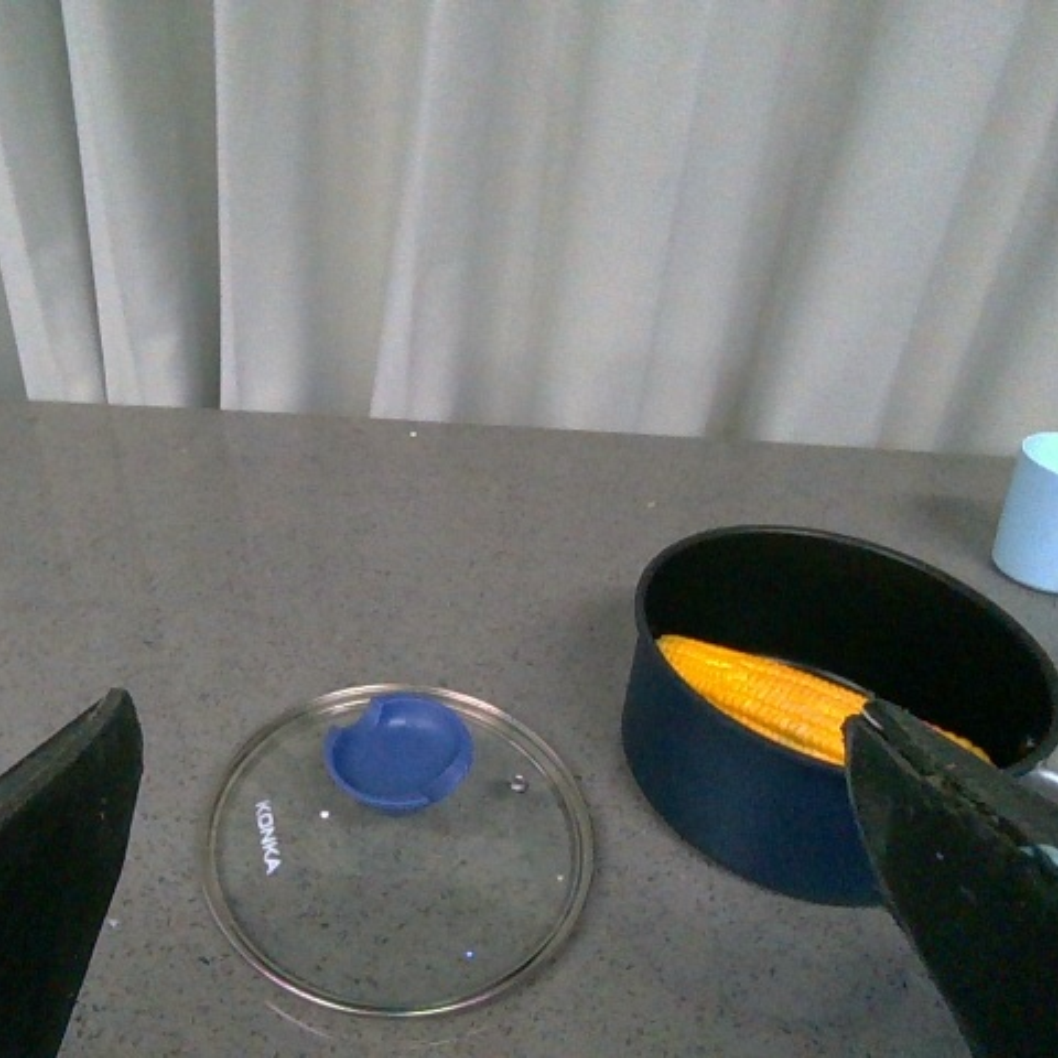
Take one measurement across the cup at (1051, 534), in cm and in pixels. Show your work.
True size ≈ 10.2 cm
Endpoints: (1051, 433), (1051, 591)
Size in the image = 591 - 433 = 158 px
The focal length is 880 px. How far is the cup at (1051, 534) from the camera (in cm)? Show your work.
Distance from the camera = focal length · true size / size in the image = 880 · 10.2 / 158 = 56.8 cm
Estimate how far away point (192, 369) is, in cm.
74.1
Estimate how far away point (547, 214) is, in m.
0.66
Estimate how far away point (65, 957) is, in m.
0.08
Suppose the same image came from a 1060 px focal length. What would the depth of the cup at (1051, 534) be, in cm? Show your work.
Distance from the camera = focal length · true size / size in the image = 1060 · 10.2 / 158 = 68.4 cm
